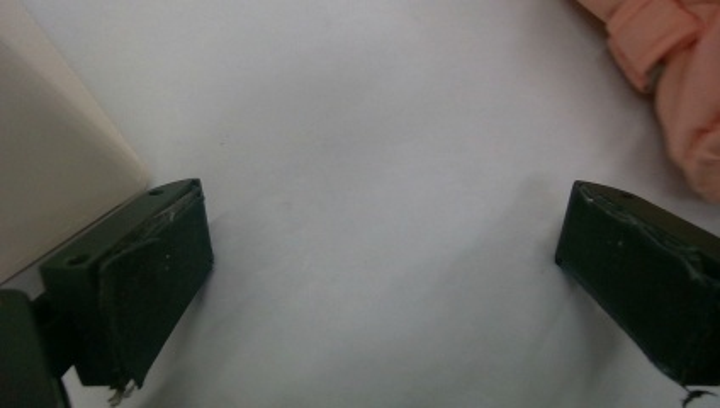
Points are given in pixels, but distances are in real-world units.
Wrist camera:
So how far is the point at (360,337) from the point at (87,36)? I'd say 136 millimeters.
what is distance of the point at (84,169) to the camera Around 83 millimeters.
What is the depth value of the point at (87,36)? Somewhere near 127 millimeters.
How far off is the point at (406,102) from the point at (547,191)? That's roughly 50 millimeters.
If you measured straight from the point at (257,242) to the point at (84,169) with a ruler, what would you get? Estimated: 42 millimeters.
Let me know the depth of the point at (547,191). Somewhere near 104 millimeters.
